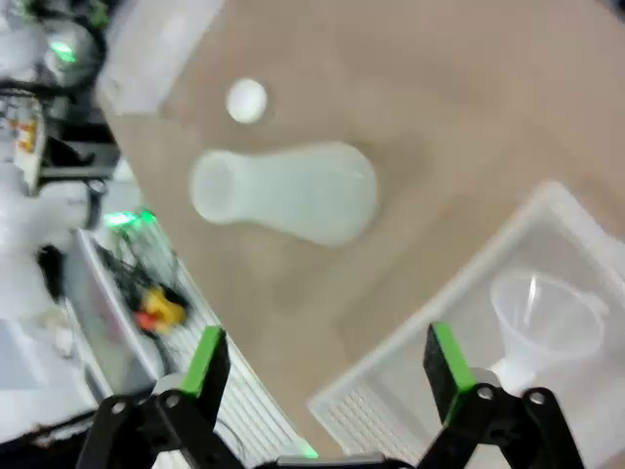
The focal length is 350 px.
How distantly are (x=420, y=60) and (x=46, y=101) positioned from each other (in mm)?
1906

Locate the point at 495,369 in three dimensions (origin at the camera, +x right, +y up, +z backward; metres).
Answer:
(0.171, -0.123, -0.288)

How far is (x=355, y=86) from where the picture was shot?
0.345 m

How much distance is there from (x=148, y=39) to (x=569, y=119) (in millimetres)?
685

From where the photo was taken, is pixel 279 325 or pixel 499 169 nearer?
pixel 499 169

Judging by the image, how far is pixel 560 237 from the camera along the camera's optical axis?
253 mm

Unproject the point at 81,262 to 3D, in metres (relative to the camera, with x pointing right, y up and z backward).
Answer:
(-0.732, -0.072, -0.944)

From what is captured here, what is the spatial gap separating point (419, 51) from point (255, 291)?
1.098 feet

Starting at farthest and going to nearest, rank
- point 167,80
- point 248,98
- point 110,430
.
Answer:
point 167,80
point 248,98
point 110,430

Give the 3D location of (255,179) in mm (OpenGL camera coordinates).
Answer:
(-38, 39, -224)

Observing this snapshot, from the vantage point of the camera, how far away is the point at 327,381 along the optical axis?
0.390 meters

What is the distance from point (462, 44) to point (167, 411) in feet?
1.167

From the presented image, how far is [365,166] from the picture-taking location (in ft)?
1.090

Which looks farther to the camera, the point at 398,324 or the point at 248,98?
the point at 248,98

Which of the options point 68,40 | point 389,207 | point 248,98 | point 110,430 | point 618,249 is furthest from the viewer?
point 68,40

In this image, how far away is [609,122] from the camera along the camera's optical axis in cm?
21.6

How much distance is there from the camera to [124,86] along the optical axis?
525mm

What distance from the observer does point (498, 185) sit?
0.917 feet

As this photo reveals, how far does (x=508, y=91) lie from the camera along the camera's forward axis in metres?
0.265

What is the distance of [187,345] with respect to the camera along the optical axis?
2.456 ft

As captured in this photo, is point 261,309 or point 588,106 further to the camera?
point 261,309

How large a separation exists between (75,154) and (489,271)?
8.897 ft

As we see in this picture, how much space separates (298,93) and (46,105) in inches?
69.42
